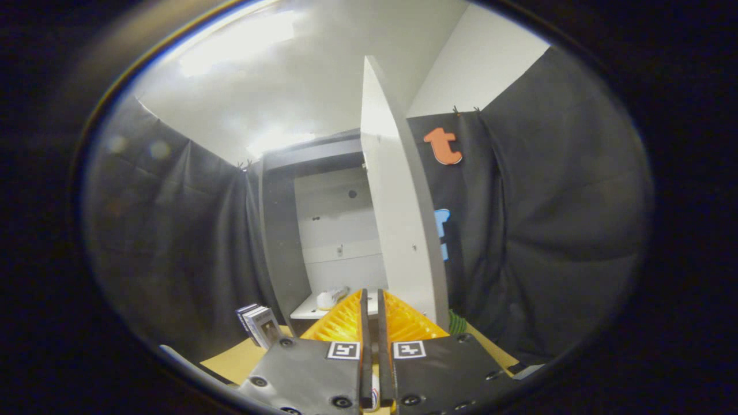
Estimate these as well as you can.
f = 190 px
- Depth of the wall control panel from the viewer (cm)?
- I don't see any wall control panel in this image.
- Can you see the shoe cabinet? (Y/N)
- Y.
